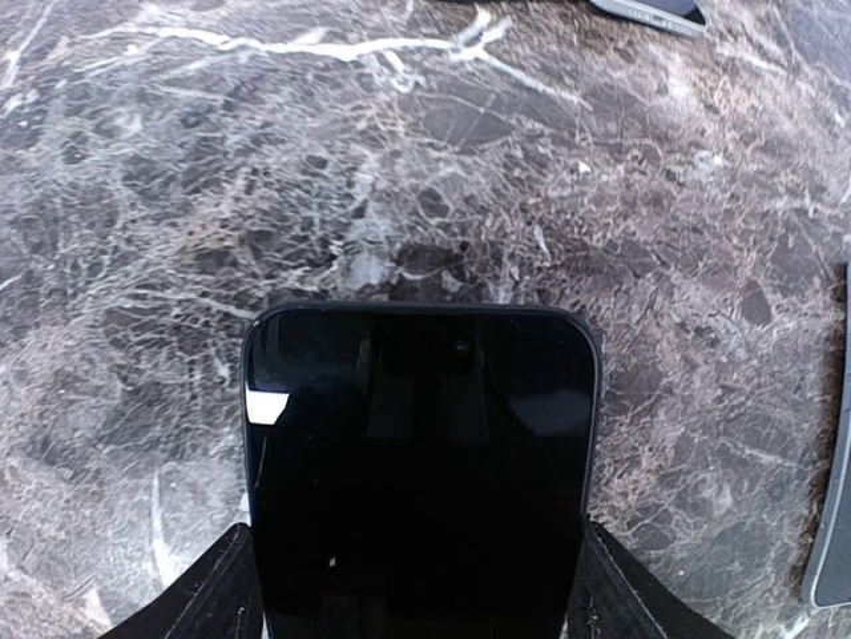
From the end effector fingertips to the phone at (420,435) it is 3 centimeters.
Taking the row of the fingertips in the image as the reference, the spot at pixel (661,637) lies below it.
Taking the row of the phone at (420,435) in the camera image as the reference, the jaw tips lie below it.
